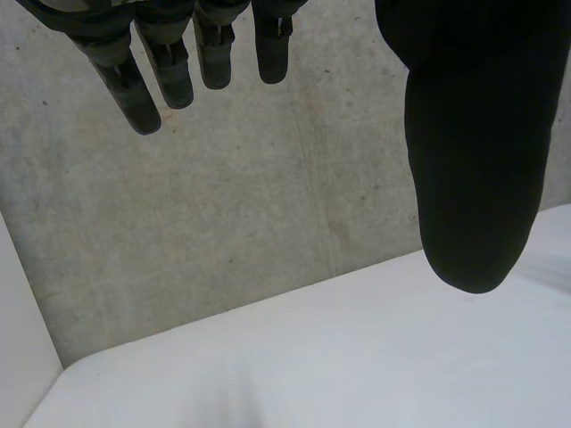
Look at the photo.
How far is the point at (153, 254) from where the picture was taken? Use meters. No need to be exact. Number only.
0.68
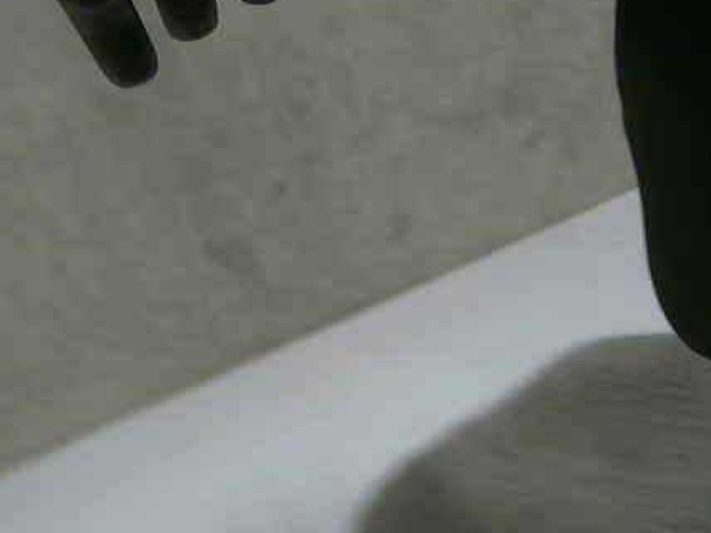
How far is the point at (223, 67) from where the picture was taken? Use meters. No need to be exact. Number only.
0.62
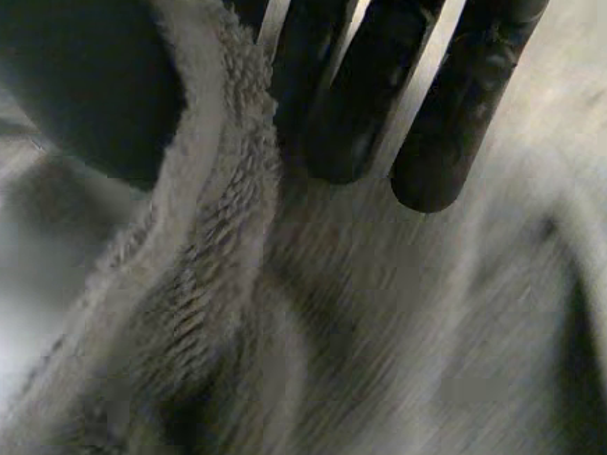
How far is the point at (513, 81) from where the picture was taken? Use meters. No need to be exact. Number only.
0.59
